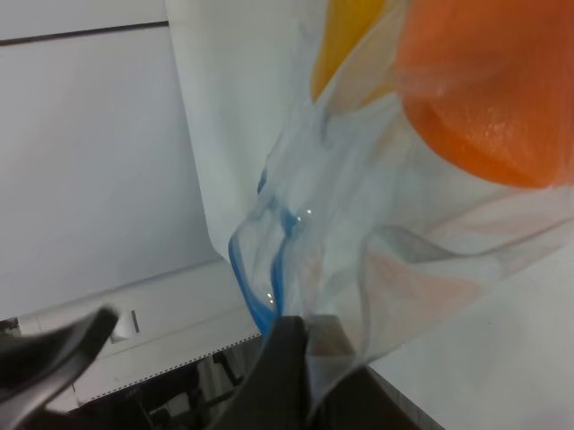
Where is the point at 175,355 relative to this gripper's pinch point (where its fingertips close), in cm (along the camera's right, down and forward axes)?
(-30.4, 34.0, 133.7)

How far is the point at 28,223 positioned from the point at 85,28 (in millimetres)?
288

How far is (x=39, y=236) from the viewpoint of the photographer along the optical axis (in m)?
0.808

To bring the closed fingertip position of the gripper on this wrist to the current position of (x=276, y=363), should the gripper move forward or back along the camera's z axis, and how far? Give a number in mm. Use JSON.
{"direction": "back", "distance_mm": 26}

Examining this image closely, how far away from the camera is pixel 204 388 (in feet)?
11.173

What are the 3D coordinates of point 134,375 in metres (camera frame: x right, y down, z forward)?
(-0.400, 0.413, 1.423)

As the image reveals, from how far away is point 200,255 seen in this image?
934mm

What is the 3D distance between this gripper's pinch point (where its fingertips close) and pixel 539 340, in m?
0.231

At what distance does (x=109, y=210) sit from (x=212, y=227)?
15.8 centimetres

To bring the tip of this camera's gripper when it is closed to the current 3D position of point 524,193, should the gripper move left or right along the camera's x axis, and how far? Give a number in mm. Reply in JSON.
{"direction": "right", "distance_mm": 122}

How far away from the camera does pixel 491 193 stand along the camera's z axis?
1.012ft

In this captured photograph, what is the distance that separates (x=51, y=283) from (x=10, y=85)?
11.75 inches

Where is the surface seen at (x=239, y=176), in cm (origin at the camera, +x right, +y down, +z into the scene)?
(-6.1, -4.9, 66.2)

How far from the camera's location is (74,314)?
4.297 feet

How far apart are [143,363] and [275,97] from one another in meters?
1.099

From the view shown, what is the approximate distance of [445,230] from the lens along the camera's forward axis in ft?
1.123

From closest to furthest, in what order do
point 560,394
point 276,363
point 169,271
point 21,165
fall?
point 276,363 < point 560,394 < point 21,165 < point 169,271

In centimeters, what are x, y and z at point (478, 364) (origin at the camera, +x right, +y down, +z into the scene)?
(12.2, 9.5, 35.3)

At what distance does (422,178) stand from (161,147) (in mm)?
564

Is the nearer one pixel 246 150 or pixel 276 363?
pixel 276 363

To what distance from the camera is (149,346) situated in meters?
1.416

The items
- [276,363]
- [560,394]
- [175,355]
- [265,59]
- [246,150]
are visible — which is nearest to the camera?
[276,363]

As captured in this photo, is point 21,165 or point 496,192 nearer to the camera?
point 496,192

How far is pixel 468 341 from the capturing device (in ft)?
1.169

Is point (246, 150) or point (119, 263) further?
point (119, 263)

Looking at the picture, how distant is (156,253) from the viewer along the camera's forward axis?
2.937 ft

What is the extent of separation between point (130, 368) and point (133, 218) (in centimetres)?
69.7
